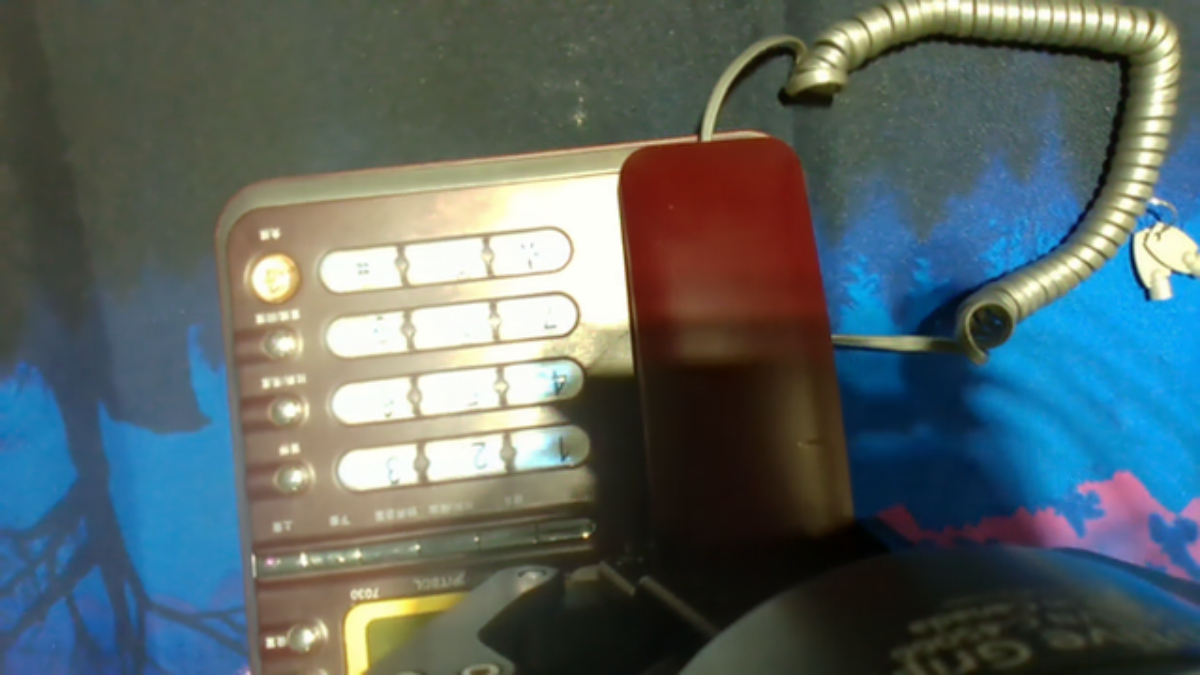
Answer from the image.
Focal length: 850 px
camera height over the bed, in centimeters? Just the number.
26.9
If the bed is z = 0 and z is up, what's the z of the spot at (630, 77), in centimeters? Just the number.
0.0
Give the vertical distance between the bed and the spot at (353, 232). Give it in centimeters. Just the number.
2.7
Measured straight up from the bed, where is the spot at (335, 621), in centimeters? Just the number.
4.4
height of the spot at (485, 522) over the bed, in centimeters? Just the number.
4.1
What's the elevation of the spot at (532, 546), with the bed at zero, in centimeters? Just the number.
4.2
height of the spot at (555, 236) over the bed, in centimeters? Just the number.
2.7
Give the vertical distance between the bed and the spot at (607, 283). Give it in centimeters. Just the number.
2.9
